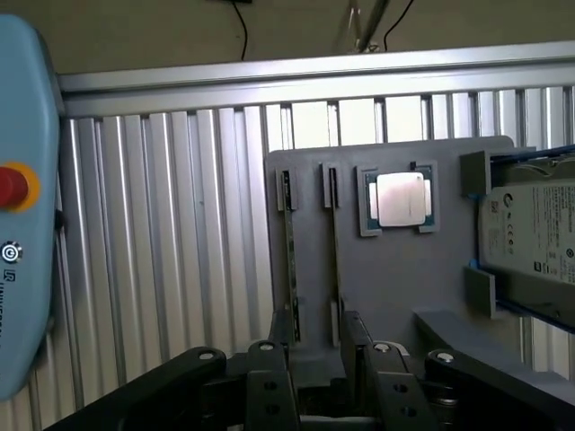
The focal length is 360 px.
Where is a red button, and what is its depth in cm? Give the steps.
Location: (19, 183)
Endpoints: (13, 170), (13, 206)
Size in pixels = 206 − 170 = 36 px
Real size ≈ 2.6 cm
Depth = focal length × real size ÷ size in pixels = 360 × 2.6 ÷ 36 = 26.0 cm
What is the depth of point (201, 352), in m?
0.103
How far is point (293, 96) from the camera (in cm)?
29.9
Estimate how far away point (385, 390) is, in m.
0.081
